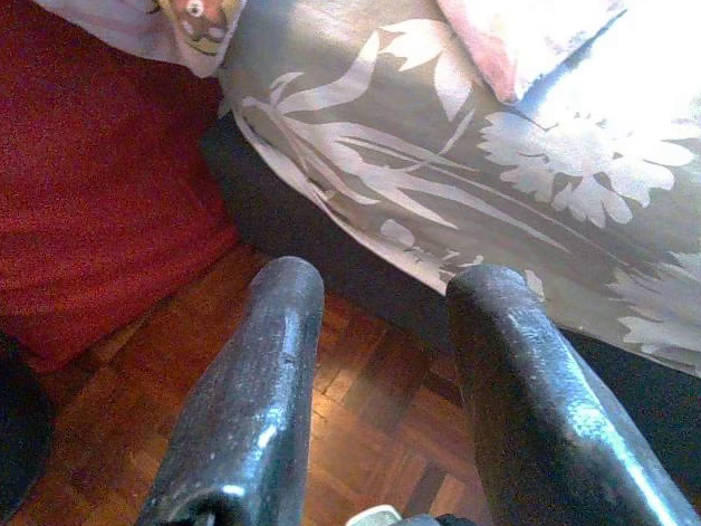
[INFO] which farther the spot at pixel (602,80) or the spot at pixel (25,486): the spot at pixel (25,486)
[INFO] which farther the spot at pixel (483,331) or the spot at pixel (499,91): the spot at pixel (499,91)
[INFO] distance from camera to the spot at pixel (585,25): 23.1 cm
[INFO] camera range to the spot at pixel (623,83): 23.4 cm
